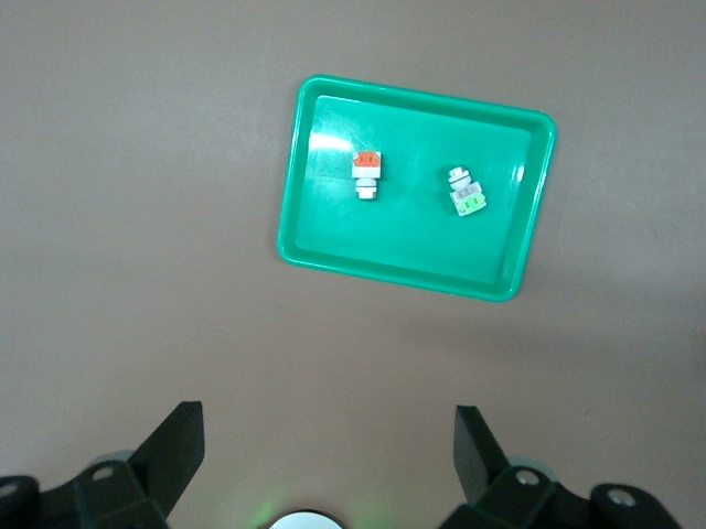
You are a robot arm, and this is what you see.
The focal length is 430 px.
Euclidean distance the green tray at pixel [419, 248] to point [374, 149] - 15.1 centimetres
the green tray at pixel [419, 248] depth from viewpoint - 60.5 centimetres
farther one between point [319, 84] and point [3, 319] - point [3, 319]
